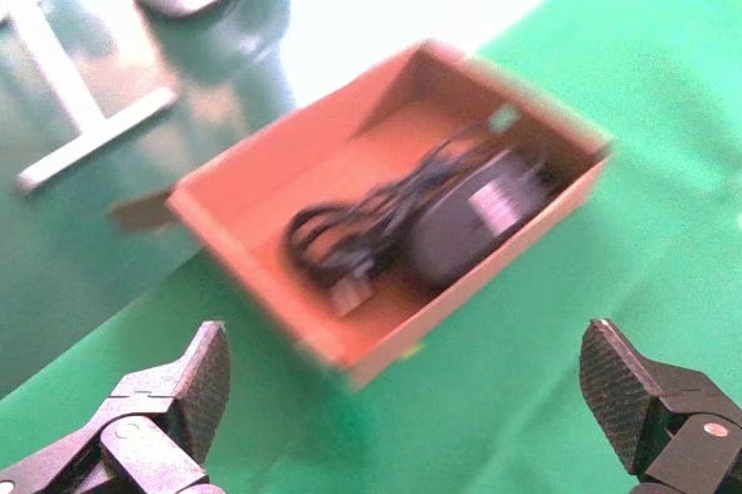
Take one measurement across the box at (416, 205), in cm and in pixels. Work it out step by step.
Actual size: about 17.7 cm
Edge pixels: (324, 97), (483, 284)
Apparent size = sqrt((483 - 324)^2 + (284 - 97)^2) = 245 px
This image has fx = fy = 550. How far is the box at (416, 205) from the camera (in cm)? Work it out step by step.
Distance = focal length * actual size / apparent size = 550 * 17.7 / 245 = 39.7 cm
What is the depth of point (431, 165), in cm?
38.5
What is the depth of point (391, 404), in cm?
33.9
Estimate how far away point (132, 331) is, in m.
0.375
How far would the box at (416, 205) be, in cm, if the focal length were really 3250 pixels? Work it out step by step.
Distance = focal length * actual size / apparent size = 3250 * 17.7 / 245 = 234.8 cm
